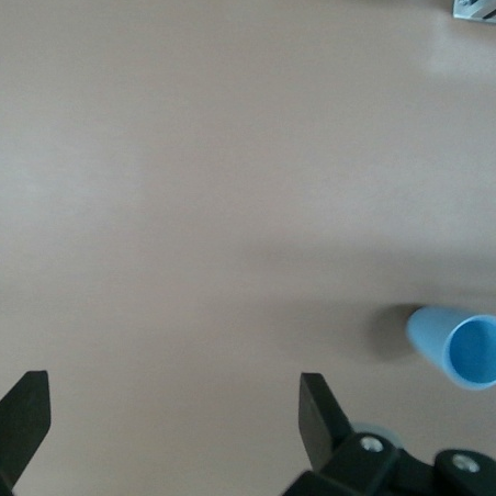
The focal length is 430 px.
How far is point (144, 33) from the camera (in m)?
0.522
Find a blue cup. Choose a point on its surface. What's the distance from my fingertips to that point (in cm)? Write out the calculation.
Where the fingertips would meet: pixel (174, 398), depth ≈ 16.4 cm
Blue cup: pixel (469, 345), depth ≈ 51.4 cm
Forward = object depth - fingertip depth = 51.4 - 16.4 = 35.0 cm
Right of the fingertips ≈ 33.7 cm
Down from the fingertips ≈ 6.9 cm
Straight-line distance = sqrt(forward^2 + right^2 + down^2) = sqrt(35.0^2 + 33.7^2 + 6.9^2) = 49.1 cm
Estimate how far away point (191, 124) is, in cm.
53.0
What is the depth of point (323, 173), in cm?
53.7
